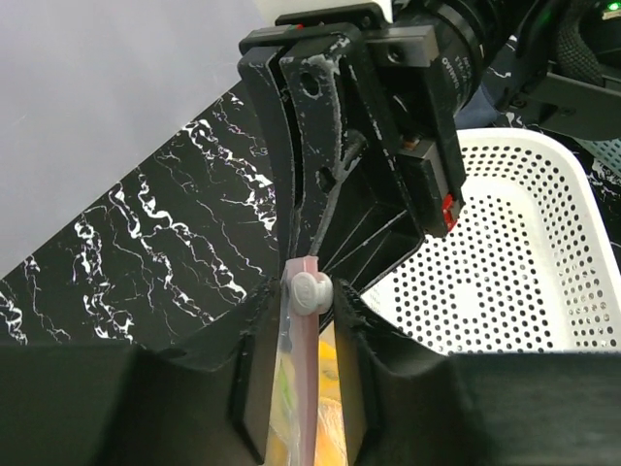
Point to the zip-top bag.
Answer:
[303,407]

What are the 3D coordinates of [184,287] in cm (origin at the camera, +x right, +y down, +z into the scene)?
(-17.5, 7.1, 52.1)

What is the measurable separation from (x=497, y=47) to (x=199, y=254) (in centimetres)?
45.5

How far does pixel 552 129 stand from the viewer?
0.607 ft

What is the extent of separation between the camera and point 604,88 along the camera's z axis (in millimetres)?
157

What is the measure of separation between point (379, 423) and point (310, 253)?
96 mm

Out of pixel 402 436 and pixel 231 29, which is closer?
pixel 402 436

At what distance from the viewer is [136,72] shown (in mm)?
514

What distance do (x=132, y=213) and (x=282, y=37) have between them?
52.5cm

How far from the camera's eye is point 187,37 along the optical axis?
0.53 m

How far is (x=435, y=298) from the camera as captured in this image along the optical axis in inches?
17.88

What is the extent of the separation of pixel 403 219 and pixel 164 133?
1.803ft

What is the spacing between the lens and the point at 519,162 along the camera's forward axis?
0.45 metres

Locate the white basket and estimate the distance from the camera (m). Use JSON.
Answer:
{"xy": [505, 253], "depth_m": 0.455}

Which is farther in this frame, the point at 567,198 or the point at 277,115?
the point at 567,198

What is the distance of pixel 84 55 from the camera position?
45.7cm

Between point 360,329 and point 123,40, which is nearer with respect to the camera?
point 360,329

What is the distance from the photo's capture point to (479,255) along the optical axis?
18.11 inches

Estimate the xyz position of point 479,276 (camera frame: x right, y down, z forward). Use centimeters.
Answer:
(20.1, 4.8, 45.2)
